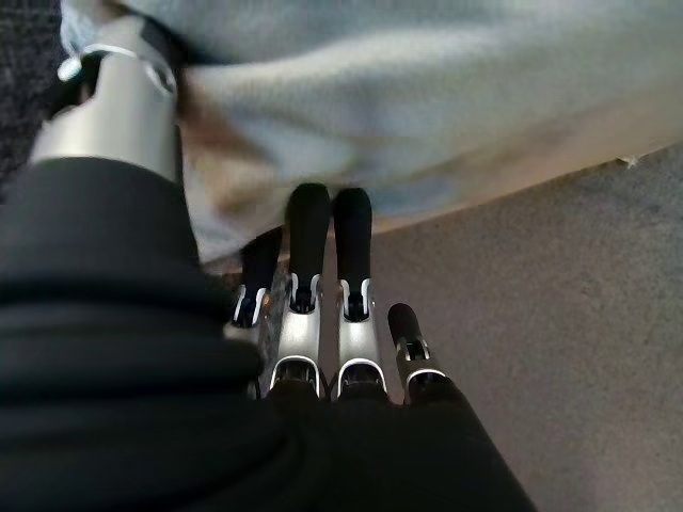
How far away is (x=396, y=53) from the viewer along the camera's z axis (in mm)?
102

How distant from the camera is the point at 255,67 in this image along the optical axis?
9.6cm

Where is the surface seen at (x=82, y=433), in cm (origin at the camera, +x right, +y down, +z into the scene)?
(-2.8, 2.4, 4.0)

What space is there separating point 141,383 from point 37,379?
11 millimetres

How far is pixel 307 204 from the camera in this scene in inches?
4.93

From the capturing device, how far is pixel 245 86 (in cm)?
9.6

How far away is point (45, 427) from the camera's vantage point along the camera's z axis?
40 mm

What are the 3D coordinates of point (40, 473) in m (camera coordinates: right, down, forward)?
(-0.030, 0.026, 0.037)

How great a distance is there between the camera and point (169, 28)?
0.09 meters

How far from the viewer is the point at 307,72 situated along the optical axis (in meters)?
0.10

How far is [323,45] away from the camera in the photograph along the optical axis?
9.7 cm

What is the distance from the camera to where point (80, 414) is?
41mm

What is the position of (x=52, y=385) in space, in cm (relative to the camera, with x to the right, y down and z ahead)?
(-3.2, 1.8, 4.1)
